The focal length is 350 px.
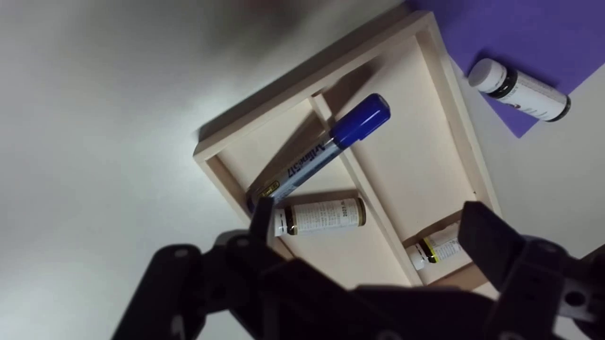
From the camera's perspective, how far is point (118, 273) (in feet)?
0.970

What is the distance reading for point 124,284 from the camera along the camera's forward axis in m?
0.302

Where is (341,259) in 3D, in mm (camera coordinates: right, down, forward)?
(35, 81, 322)

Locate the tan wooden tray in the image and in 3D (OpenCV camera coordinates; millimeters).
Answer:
(406, 127), at (81, -35, 273)

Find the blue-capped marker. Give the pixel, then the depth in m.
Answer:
(315, 158), 0.237 m

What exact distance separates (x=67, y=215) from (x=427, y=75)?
0.293m

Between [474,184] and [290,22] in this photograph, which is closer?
[290,22]

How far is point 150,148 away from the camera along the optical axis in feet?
0.831

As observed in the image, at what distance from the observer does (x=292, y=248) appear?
30.7cm

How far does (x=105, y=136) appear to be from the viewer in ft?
0.803

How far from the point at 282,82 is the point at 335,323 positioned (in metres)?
0.198

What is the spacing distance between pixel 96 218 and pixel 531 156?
14.53 inches

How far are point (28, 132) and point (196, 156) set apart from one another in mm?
117

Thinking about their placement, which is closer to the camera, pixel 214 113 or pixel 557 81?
pixel 214 113

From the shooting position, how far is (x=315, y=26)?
0.765 ft

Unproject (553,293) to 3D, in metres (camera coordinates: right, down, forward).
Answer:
(0.062, 0.031, 0.087)

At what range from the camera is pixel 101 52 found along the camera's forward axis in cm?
22.2

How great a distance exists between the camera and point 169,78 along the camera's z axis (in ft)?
0.770

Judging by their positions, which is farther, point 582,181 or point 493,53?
point 582,181
